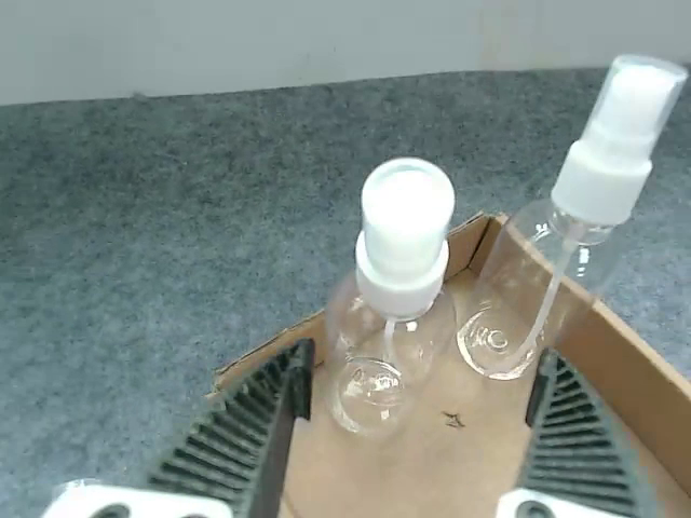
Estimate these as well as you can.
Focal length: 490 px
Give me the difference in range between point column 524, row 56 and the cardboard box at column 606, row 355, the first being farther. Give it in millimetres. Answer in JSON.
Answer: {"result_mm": 133}
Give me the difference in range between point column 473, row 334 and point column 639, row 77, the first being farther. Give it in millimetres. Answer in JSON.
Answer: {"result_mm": 100}
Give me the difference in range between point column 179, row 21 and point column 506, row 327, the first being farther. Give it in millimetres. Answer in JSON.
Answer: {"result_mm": 87}
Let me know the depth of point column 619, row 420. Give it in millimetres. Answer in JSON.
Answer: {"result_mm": 219}
